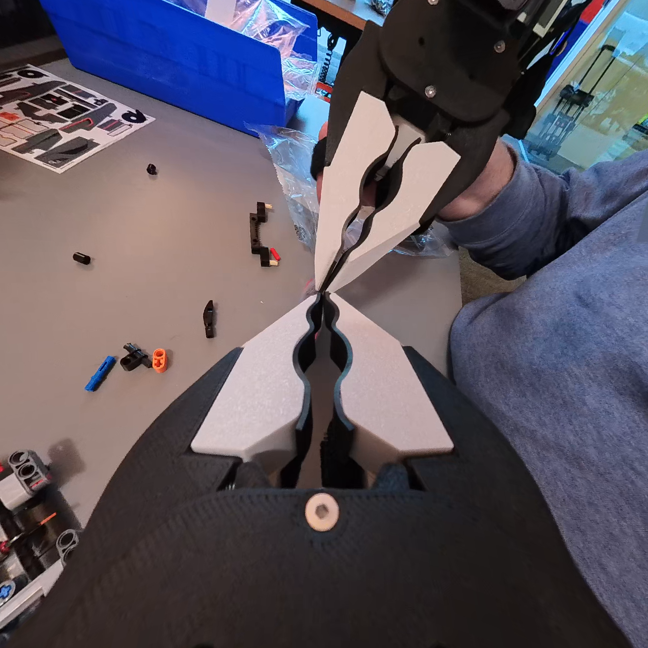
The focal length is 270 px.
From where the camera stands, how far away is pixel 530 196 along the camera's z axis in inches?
10.02

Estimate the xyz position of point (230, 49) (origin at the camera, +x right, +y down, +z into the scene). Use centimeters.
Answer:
(-10.4, -30.5, 30.2)

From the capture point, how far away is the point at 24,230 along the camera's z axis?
219 millimetres

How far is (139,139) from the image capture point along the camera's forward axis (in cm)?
31.4

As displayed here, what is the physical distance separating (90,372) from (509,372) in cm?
29.0

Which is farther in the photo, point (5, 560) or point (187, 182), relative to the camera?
point (187, 182)

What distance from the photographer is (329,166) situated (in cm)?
14.0

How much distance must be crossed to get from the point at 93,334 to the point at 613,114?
480.1 cm

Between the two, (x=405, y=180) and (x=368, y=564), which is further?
(x=405, y=180)

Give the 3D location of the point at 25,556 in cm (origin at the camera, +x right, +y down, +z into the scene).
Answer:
(-14.0, 10.9, 12.8)

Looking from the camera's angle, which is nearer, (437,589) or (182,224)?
(437,589)

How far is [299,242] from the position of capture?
29.7 cm

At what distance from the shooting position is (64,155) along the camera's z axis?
271 mm

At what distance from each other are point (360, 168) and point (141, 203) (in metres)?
0.237

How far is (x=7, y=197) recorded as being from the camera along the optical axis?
23.0 centimetres

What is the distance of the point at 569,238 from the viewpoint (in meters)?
0.288

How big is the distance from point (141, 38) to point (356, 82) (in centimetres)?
34.9

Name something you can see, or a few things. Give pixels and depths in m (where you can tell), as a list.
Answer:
- grey table (140, 245): 0.240 m
- orange connector (160, 360): 0.189 m
- sticker sheet (52, 115): 0.296 m
- blue pin (100, 373): 0.176 m
- empty clear bag (298, 168)
- blue bin (168, 56): 0.319 m
